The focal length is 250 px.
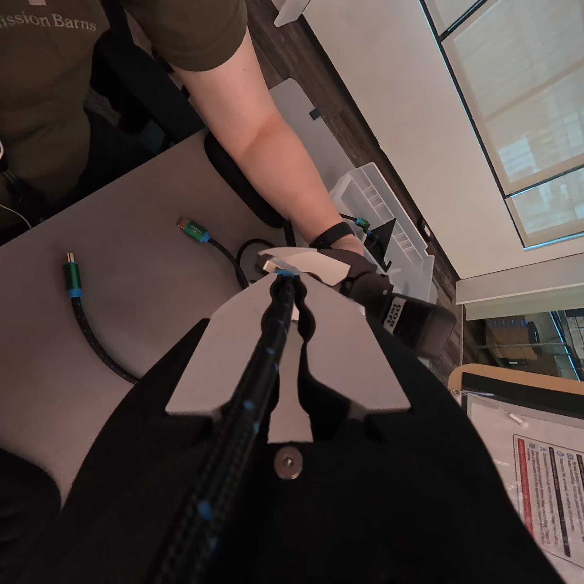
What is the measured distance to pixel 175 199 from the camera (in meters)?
0.328

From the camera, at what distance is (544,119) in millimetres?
2014

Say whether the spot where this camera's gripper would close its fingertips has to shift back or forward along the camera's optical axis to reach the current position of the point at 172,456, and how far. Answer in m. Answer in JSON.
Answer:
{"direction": "back", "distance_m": 0.090}

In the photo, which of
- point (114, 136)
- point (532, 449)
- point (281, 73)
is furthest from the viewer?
point (281, 73)

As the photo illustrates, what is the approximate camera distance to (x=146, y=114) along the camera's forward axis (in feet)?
1.451

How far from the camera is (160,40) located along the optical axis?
0.241 meters

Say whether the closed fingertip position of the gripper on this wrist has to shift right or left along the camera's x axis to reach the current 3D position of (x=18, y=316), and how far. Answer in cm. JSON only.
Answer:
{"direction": "left", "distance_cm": 23.9}

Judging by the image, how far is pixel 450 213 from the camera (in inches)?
109.15

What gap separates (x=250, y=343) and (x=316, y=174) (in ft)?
1.099

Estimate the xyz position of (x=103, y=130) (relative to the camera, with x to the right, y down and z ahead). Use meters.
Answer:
(-0.312, -0.267, 0.406)

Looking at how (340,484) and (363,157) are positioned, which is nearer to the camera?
(340,484)

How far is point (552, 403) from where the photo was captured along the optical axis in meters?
0.380

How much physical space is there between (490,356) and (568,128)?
2697 millimetres

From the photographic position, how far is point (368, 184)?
21.03 inches

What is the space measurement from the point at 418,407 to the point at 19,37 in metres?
0.351

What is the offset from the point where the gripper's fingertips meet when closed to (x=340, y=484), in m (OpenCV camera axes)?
(0.011, 0.044, -0.098)

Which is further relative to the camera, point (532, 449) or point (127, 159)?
point (127, 159)

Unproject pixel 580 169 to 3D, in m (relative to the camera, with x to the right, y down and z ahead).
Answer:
(2.525, -1.069, 2.145)

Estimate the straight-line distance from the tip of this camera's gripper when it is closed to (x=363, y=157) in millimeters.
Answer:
2622

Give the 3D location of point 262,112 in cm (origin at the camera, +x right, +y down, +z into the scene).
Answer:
(-3.9, -23.8, 32.4)

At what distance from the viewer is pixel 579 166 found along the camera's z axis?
2.131 metres

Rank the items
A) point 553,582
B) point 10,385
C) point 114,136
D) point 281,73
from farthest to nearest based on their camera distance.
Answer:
point 281,73
point 114,136
point 10,385
point 553,582

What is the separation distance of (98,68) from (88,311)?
0.489m

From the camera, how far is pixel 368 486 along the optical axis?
0.047 meters

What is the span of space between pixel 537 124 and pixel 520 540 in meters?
3.187

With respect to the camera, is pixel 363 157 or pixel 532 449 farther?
pixel 363 157

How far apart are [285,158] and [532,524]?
0.570 meters
